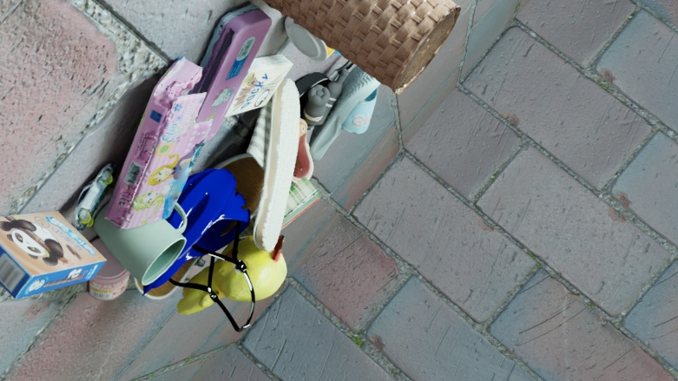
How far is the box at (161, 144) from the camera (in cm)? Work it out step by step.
Opposite edges: (197, 64), (131, 228)
Real span across the line of sight: about 21.0 cm
Span in pixels = sqrt((197 - 131)^2 + (228 - 64)^2) = 177 px
Focal length: about 800 px
Distance from the camera = focal length * real span / span in pixels = 800 * 21.0 / 177 = 94.9 cm
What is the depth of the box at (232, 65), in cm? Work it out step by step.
Opposite edges: (255, 5), (197, 122)
Real span across the line of sight: about 16.4 cm
Span in pixels = sqrt((255 - 197)^2 + (122 - 5)^2) = 131 px
Distance from the camera = focal length * real span / span in pixels = 800 * 16.4 / 131 = 100.2 cm
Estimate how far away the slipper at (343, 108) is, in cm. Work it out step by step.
Opposite edges: (365, 72), (317, 160)
Real span across the line of sight: about 18.1 cm
Span in pixels = sqrt((365 - 317)^2 + (160 - 72)^2) = 100 px
Distance from the camera = focal length * real span / span in pixels = 800 * 18.1 / 100 = 144.8 cm
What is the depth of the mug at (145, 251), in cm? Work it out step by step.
Opposite edges: (99, 238), (185, 238)
Real span across the line of sight: about 11.4 cm
Span in pixels = 185 - 99 = 86 px
Distance from the camera = focal length * real span / span in pixels = 800 * 11.4 / 86 = 106.0 cm
